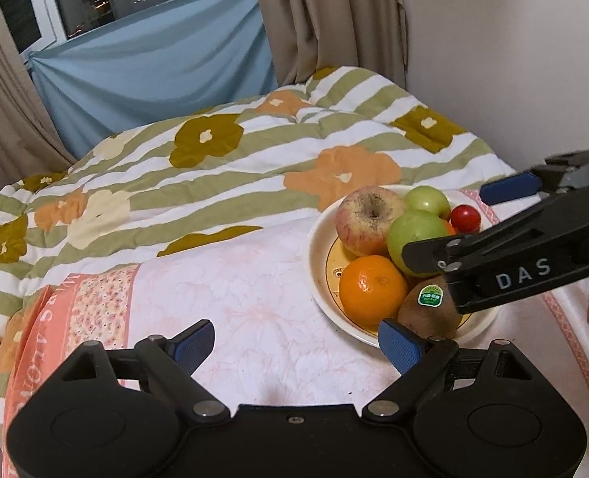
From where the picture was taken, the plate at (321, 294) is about 248mm away.
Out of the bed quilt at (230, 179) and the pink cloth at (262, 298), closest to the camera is the pink cloth.
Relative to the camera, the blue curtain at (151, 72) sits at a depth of 1126mm.
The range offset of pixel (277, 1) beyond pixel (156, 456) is 844mm.
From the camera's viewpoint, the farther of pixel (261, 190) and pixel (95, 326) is pixel (261, 190).
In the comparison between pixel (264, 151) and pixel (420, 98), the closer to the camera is pixel (264, 151).
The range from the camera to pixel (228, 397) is 224mm.
